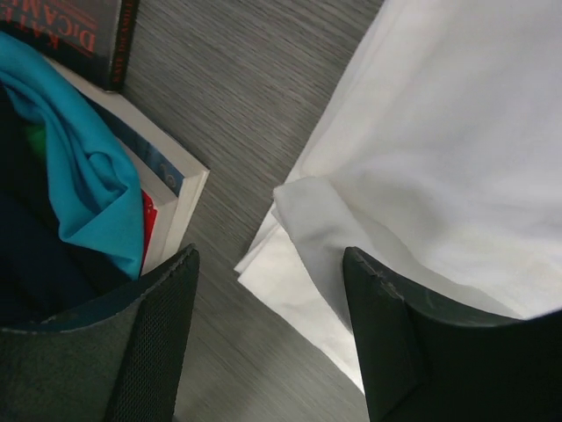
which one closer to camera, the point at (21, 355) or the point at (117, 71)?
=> the point at (21, 355)
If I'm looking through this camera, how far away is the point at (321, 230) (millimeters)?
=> 159 millimeters
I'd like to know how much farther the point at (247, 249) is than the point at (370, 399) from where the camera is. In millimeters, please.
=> 123 millimeters
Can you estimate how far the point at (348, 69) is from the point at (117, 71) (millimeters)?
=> 162 millimeters
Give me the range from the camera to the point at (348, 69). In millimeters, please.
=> 164 millimeters
